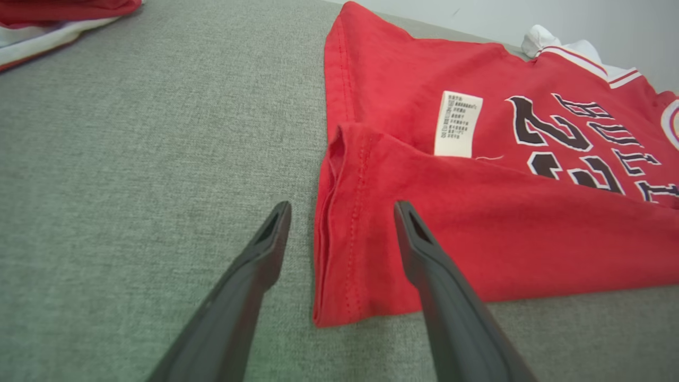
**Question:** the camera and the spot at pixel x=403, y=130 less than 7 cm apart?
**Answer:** no

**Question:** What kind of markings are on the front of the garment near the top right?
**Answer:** It has dark lettering and numerals with white outlines.

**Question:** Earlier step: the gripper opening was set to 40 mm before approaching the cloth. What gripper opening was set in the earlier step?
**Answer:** The gripper opening was set to 40 mm.

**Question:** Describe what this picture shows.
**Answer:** A gripper with two dark fingers is over a red jersey that lies partly folded on a grey-green fabric surface.

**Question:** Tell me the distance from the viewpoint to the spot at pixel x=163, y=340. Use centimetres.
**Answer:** 8.5 cm

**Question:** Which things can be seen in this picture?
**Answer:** A partly folded garment with a label, another piece of fabric in the top left corner, a cloth-like surface and two dark gripper fingers are in view.

